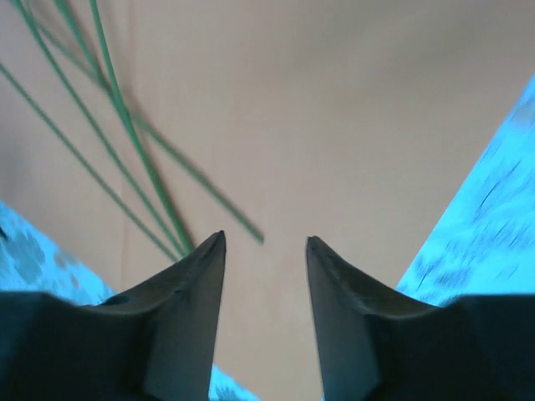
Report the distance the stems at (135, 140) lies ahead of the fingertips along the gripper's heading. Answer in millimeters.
161mm

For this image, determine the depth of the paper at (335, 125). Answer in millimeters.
217mm

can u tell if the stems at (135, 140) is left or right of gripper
left

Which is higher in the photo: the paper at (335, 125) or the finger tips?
the paper at (335, 125)

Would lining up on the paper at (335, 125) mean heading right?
yes

